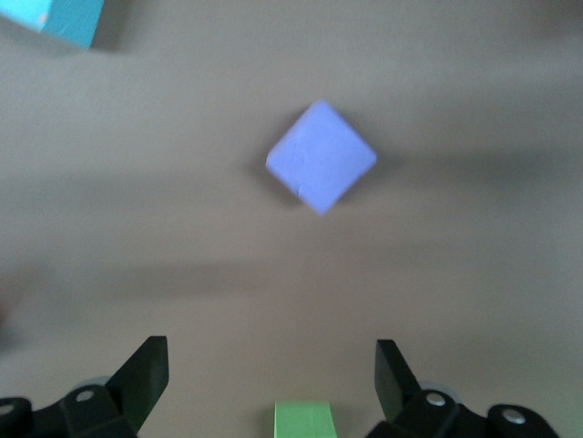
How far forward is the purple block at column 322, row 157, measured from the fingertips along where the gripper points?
10.1 cm.
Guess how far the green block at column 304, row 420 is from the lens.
36.4 cm.
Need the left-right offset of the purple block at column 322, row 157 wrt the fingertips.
Right 3.0 cm.
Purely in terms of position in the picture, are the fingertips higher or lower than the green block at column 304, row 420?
Higher.
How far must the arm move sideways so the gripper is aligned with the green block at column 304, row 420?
Right 2.1 cm.
